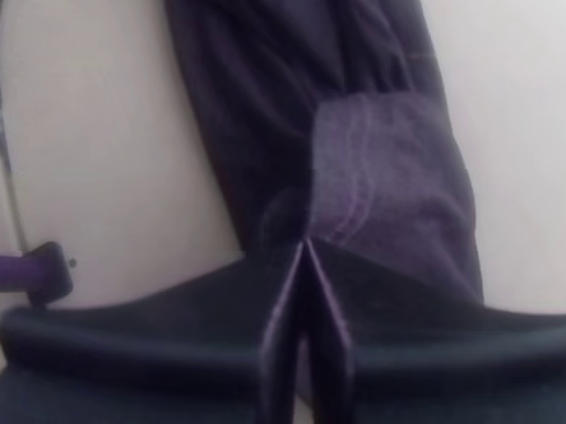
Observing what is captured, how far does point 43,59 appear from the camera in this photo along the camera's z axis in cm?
35.5

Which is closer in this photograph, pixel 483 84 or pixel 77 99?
pixel 483 84

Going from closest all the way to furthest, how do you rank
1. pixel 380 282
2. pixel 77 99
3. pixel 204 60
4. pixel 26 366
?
pixel 26 366 < pixel 380 282 < pixel 204 60 < pixel 77 99

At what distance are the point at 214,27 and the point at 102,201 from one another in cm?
15.8

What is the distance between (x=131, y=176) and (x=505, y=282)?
0.272 meters

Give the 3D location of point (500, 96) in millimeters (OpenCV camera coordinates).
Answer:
(146, -74, 262)

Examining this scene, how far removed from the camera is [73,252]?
326mm

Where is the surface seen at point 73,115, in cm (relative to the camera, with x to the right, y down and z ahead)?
(-18.1, -7.6, 33.8)

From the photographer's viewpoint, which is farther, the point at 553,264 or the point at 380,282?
the point at 553,264

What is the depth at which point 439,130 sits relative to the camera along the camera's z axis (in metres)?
0.227

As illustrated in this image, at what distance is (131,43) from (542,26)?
0.326 m

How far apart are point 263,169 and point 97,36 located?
0.209m

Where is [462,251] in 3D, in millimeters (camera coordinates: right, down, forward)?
(94, 23, 219)

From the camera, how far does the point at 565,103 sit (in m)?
0.250

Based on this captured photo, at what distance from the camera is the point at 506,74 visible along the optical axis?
0.857 ft

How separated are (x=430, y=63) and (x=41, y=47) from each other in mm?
352

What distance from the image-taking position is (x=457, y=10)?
0.272m

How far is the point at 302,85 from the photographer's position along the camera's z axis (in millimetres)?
267

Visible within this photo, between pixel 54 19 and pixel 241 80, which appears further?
pixel 54 19

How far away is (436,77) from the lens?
0.264 meters

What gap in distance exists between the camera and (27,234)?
1.113 feet

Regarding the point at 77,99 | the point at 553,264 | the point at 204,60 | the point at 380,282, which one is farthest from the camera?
the point at 77,99
